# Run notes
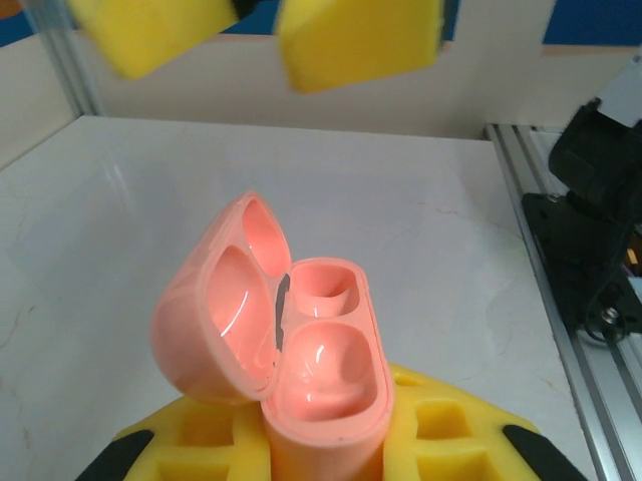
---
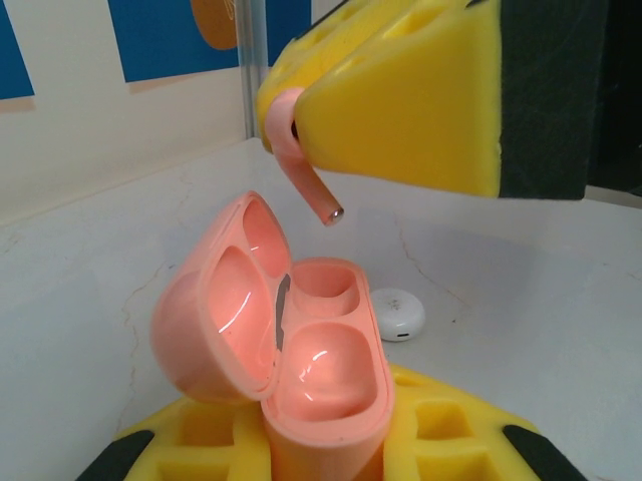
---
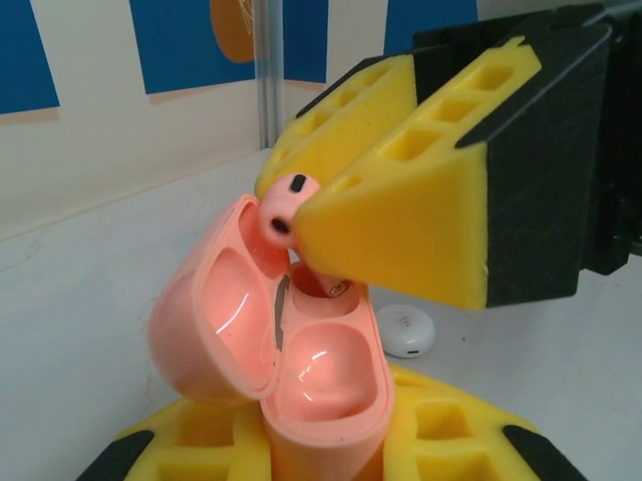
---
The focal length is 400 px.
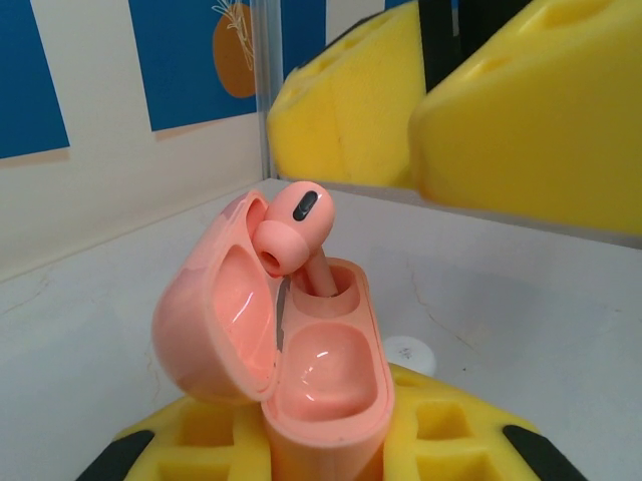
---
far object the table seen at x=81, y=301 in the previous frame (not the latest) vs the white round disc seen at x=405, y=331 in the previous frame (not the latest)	The table.
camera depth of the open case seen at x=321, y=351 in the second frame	7.6 cm.
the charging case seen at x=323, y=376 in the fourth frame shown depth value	7.1 cm.
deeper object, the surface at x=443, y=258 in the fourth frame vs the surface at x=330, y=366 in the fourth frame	The surface at x=443, y=258 in the fourth frame.
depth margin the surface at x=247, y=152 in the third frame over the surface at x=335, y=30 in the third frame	11.6 cm.
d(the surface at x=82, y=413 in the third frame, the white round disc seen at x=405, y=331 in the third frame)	22.5 cm.
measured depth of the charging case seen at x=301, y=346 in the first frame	7.6 cm.
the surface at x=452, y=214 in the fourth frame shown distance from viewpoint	63.1 cm.
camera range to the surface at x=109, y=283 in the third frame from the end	35.5 cm.
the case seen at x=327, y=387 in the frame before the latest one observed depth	6.8 cm.
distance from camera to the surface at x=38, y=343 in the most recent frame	35.1 cm.
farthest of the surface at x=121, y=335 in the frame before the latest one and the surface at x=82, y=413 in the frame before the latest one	The surface at x=121, y=335 in the frame before the latest one.
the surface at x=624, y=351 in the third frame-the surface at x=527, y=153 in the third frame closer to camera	The surface at x=527, y=153 in the third frame.
